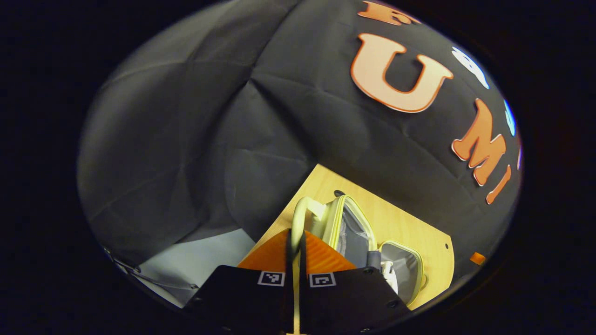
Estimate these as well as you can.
Is the point at (306, 90) in excess of 30 centimetres from the lens? Answer: yes
what is distance of the point at (236, 214) to the camera
Use cm. Leave out the unit. Answer: 78.2
How far away does the point at (185, 160) sit from the point where this was shot (cm)? Leave out the unit. Answer: 46.8
How much distance separates the camera from the point at (309, 121) (cm)? Leave out the unit. Answer: 56.0
What's the camera's distance to the point at (369, 189) (cm)? Leave out the unit. Answer: 63.5
For the point at (270, 278) and the point at (387, 251), whose distance to the camera is larger? Answer: point at (387, 251)
What's the 3D distance the point at (309, 121) to the point at (270, 278) (cm)? Leave out the unit. Answer: 57.9
